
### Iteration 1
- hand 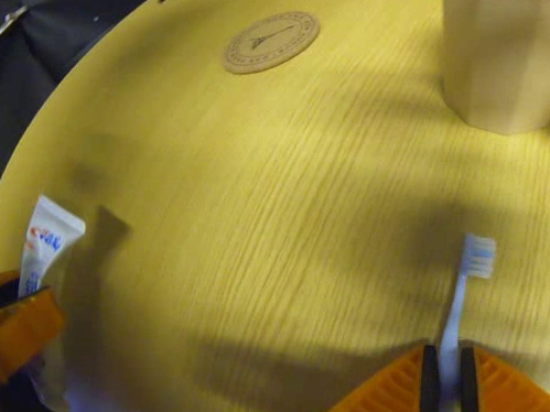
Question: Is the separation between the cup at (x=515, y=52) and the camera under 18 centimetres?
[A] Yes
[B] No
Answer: A

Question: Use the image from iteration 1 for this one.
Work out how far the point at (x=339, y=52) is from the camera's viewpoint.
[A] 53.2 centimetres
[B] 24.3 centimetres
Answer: B


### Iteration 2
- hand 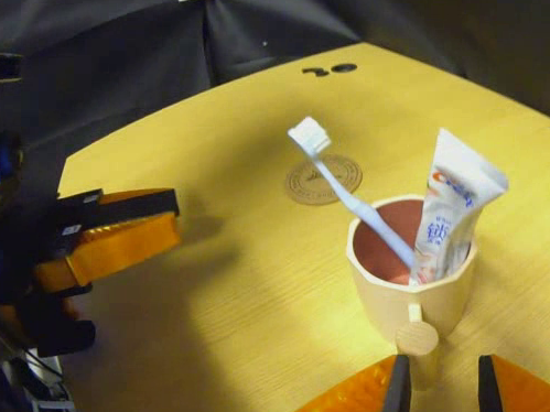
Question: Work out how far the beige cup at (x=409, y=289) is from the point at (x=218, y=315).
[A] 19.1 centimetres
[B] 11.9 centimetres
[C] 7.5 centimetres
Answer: A

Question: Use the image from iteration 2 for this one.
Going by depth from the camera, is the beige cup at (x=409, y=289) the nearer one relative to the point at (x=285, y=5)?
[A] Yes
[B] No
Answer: A

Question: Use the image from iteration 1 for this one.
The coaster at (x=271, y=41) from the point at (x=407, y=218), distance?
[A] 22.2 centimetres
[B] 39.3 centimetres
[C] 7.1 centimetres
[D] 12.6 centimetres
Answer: A


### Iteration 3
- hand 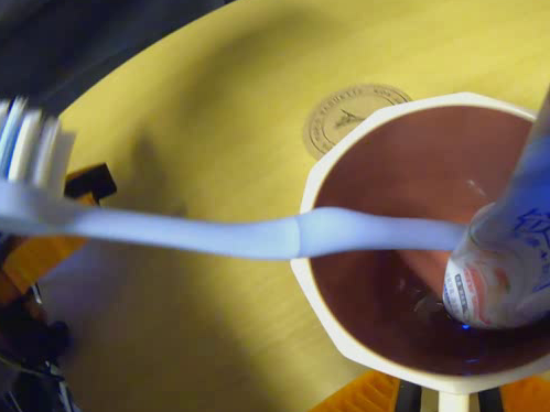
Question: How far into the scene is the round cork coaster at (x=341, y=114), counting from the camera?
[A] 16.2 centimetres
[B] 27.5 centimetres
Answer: B

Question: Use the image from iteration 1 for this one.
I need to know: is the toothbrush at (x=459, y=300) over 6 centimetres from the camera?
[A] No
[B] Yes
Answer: B

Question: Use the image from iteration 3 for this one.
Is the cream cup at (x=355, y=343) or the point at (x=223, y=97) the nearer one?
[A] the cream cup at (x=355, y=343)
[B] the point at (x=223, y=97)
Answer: A

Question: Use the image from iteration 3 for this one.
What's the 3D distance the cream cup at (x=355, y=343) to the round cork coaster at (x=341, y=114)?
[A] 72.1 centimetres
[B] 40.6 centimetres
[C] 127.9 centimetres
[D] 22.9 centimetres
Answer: D

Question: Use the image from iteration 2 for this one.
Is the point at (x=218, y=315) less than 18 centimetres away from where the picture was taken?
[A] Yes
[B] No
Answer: B

